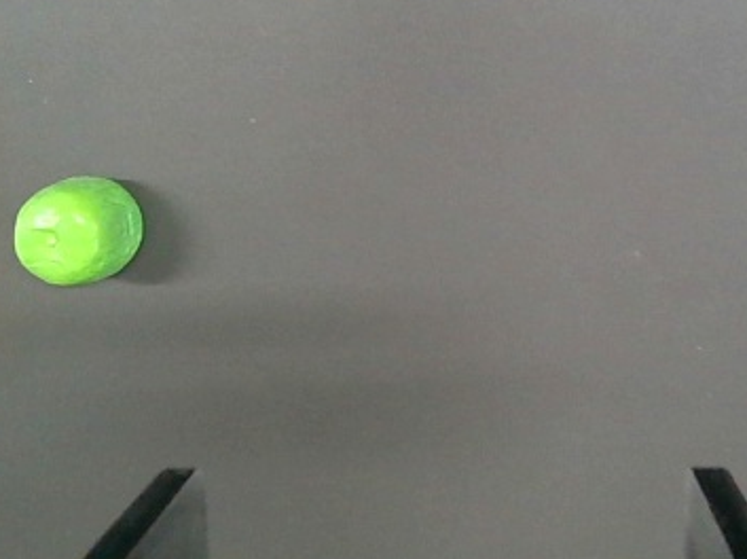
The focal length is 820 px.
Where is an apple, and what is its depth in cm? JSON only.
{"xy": [79, 229], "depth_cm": 53.7}
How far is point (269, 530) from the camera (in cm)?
64.7
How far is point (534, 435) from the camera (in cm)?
62.7
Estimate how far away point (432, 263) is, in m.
0.606
